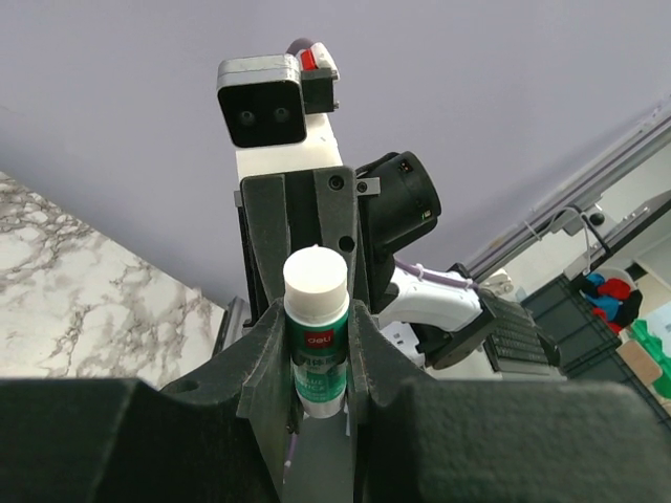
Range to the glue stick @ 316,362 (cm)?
12.9 centimetres

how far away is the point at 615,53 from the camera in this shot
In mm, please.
613 millimetres

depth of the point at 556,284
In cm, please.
282.6 centimetres

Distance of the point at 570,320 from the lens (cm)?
273.4 centimetres

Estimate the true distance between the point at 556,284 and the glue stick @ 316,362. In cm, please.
309.6 centimetres

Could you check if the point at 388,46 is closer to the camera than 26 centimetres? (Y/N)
N

